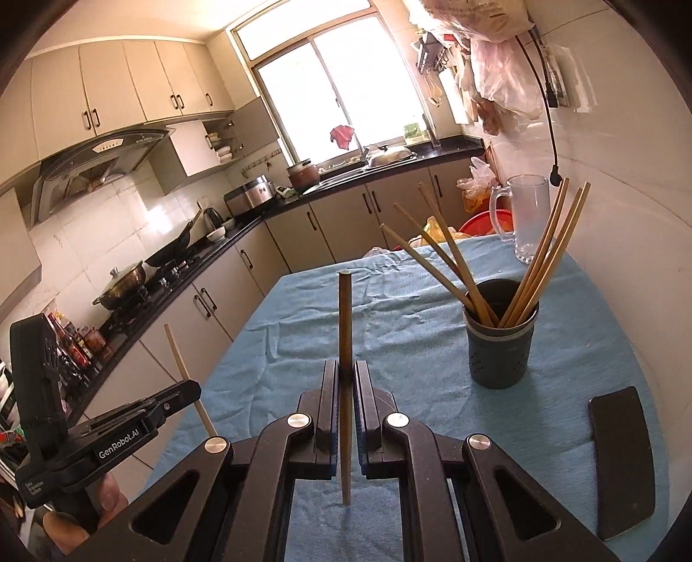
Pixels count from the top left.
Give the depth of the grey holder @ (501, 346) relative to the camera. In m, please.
0.214m

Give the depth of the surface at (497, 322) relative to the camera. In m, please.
0.258m

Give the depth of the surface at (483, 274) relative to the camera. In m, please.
0.426m

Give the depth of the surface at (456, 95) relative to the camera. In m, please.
1.062m

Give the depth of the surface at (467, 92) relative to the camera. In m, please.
0.652m

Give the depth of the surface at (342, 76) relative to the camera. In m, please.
1.491m

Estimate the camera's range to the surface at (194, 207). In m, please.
1.762m

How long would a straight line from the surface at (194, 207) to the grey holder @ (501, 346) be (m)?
2.157m

